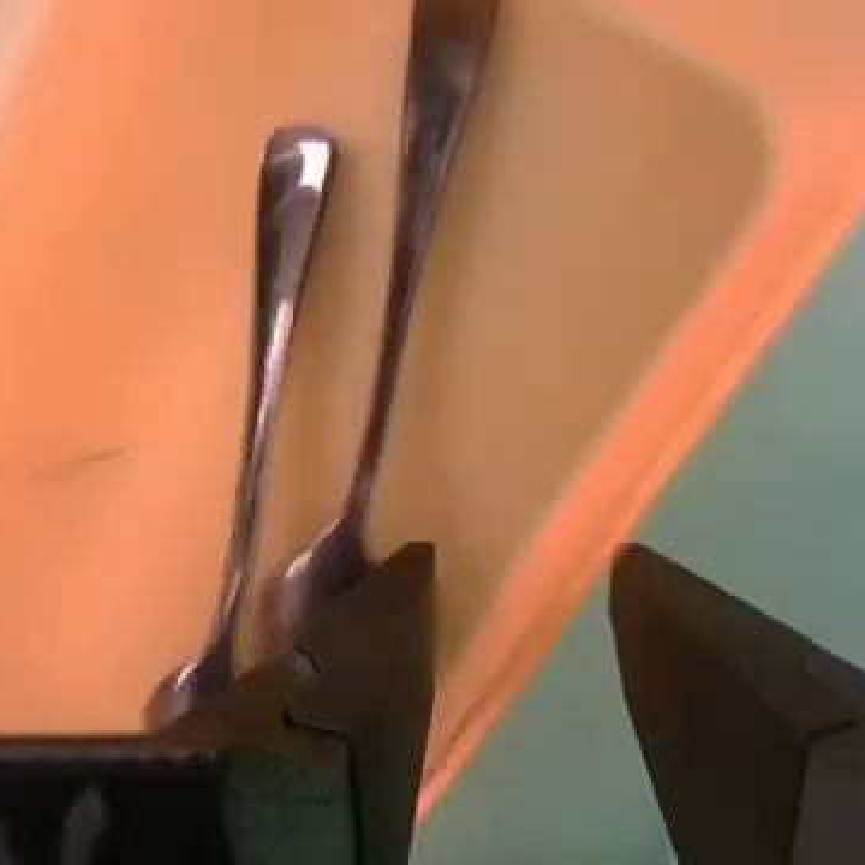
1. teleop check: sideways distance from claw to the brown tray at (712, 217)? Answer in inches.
My estimate is 1.7 inches right.
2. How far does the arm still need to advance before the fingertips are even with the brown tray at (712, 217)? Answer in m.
It's 0.070 meters.
